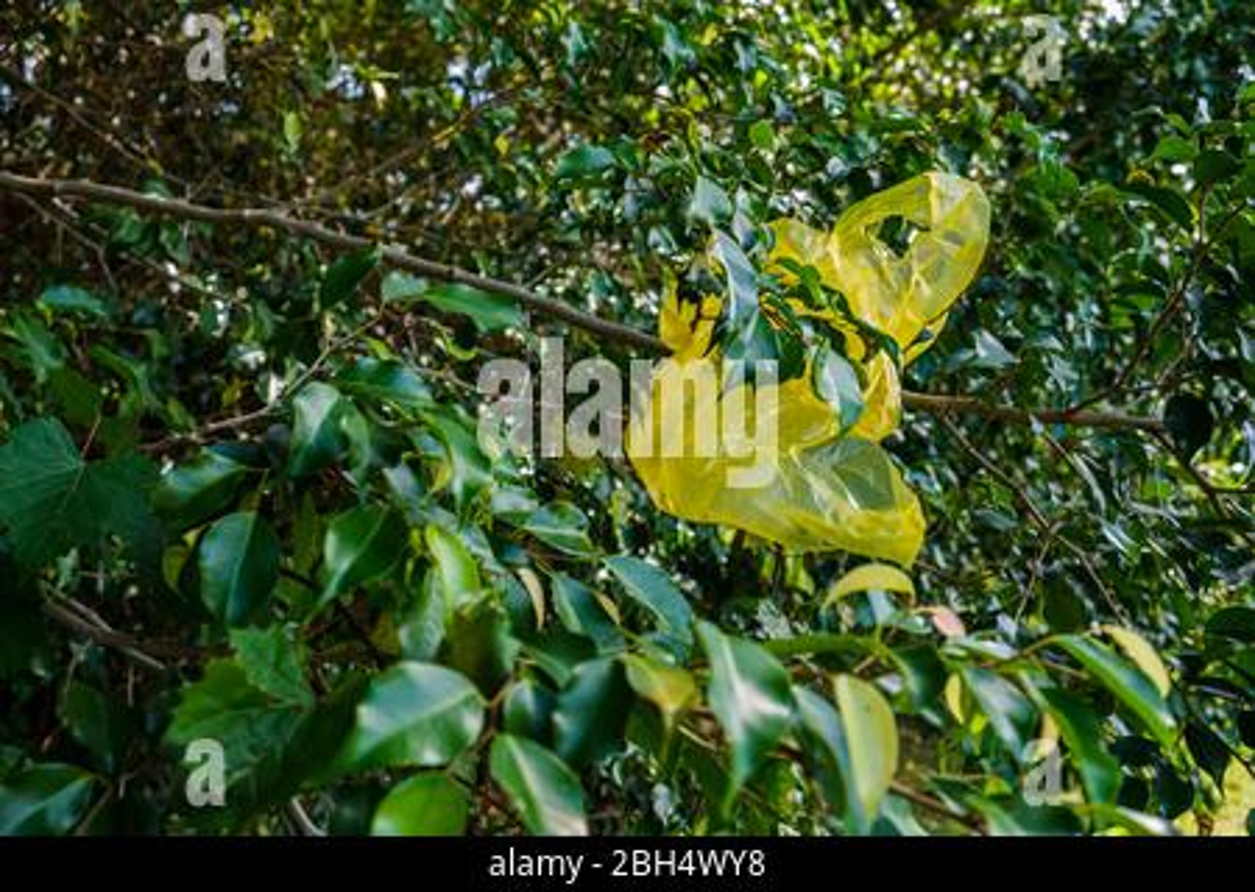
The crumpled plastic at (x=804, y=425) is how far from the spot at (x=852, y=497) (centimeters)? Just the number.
6.8

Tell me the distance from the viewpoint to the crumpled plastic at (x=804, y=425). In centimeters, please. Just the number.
138.9

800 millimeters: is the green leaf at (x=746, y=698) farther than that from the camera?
Yes

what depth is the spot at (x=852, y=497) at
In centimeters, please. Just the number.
141.6

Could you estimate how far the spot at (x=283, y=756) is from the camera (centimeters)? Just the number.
107.1

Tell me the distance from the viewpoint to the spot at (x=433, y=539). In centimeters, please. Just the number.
111.3

